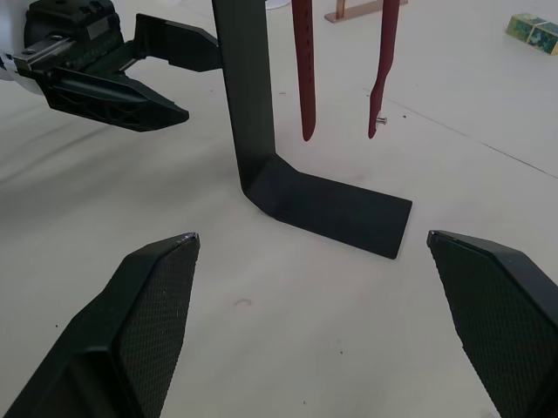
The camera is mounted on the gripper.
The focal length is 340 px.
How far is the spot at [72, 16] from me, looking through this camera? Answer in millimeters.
182 mm

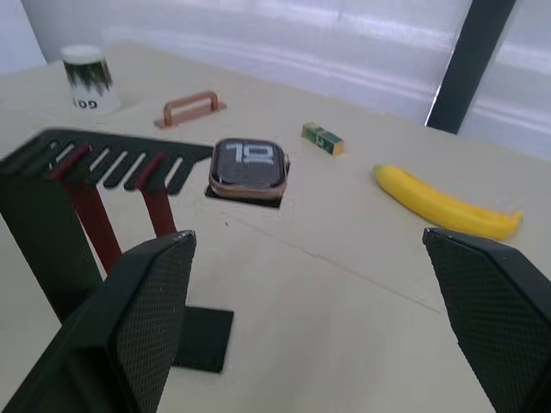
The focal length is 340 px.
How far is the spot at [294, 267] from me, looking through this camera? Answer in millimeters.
339 mm

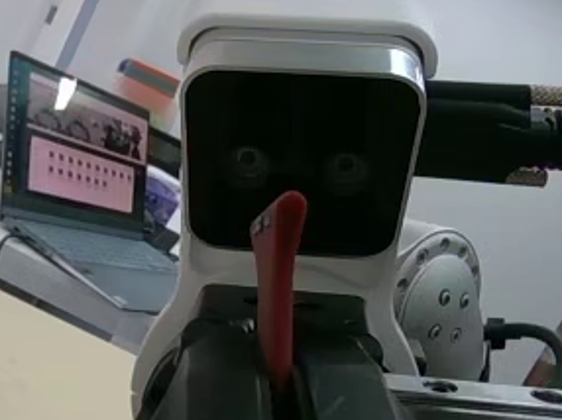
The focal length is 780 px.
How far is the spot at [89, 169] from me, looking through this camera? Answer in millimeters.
1078 mm

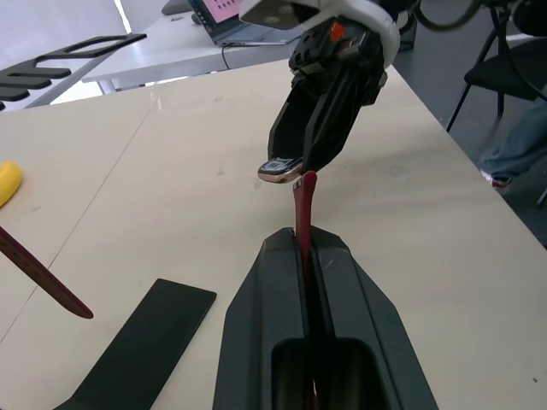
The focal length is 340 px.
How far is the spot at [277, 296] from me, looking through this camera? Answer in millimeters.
66 mm

